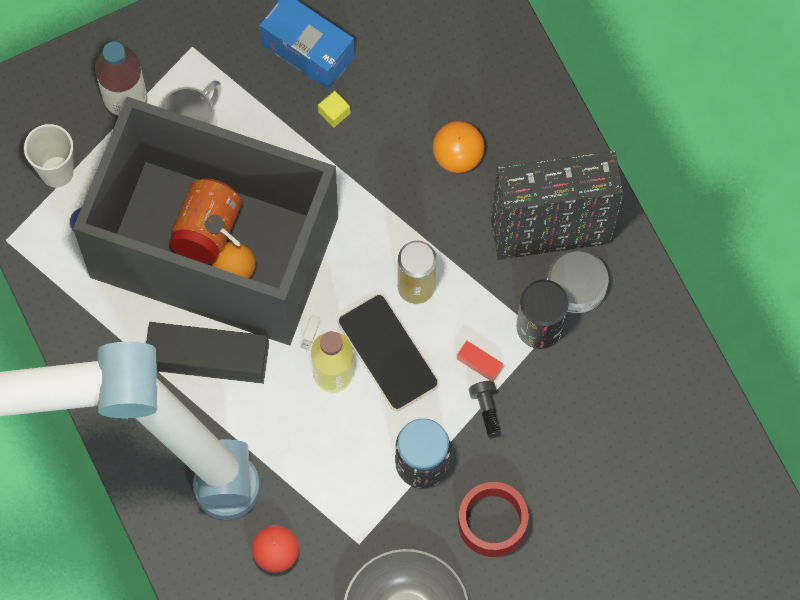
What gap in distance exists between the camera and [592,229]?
3.745 meters

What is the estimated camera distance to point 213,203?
372.0 cm

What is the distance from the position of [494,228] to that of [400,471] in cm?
37.7

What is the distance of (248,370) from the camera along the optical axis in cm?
371.2

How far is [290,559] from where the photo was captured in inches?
143.42

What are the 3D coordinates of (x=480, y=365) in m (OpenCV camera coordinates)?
(0.112, 0.091, 3.743)

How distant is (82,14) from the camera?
4.848 metres

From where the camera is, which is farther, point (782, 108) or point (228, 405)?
point (782, 108)

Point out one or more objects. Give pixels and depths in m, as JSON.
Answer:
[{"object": "can", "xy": [416, 272], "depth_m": 3.667}, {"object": "block", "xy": [334, 109], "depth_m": 3.844}]

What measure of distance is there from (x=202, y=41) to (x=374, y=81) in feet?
0.842

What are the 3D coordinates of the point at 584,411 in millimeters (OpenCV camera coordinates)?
(256, 155, 3751)

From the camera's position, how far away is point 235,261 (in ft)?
12.283

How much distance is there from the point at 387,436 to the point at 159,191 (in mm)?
483

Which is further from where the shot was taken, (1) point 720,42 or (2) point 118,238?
(1) point 720,42

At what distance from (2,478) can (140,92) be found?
1036mm

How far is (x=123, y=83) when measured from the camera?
12.295ft

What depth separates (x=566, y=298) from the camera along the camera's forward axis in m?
3.672

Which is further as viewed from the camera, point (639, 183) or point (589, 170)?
point (639, 183)
